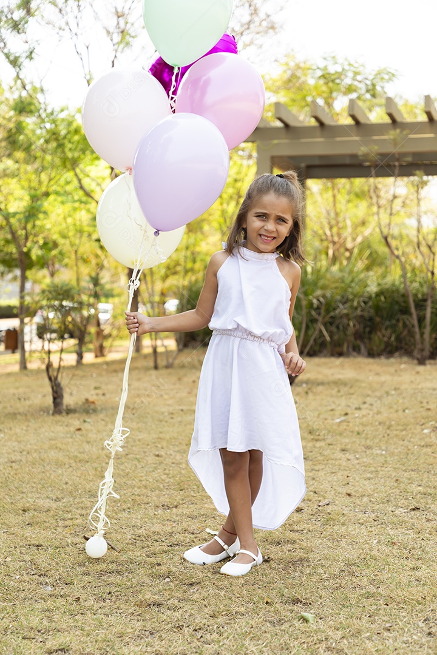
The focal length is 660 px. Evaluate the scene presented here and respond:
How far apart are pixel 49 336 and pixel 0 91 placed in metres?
4.98

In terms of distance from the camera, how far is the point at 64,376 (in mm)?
7914

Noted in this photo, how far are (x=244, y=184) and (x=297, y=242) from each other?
8.90 meters

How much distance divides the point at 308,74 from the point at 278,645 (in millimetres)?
12672

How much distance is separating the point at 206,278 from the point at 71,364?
7.58 meters

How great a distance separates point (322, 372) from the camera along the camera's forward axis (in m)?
7.75

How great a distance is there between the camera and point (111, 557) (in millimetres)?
2537

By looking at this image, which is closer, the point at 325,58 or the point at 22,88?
the point at 22,88

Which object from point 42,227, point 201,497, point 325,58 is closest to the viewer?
point 201,497

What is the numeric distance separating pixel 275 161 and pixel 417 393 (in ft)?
13.7

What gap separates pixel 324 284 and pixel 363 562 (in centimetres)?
670

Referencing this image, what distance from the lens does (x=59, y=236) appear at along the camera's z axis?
1168cm

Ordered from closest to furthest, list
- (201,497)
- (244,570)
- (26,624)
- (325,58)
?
(26,624)
(244,570)
(201,497)
(325,58)

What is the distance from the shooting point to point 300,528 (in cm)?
286

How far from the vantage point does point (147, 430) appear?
489 cm

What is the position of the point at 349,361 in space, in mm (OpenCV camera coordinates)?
(1736, 453, 8719)

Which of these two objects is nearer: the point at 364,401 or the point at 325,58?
the point at 364,401

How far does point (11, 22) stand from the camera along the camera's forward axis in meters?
6.89

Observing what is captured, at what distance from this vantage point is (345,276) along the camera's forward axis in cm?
940

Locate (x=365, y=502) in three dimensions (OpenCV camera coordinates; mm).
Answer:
(706, 843, 3178)

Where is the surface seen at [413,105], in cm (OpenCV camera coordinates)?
(412, -471, 1398)

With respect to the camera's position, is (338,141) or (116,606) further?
(338,141)

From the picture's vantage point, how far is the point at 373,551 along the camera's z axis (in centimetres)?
255
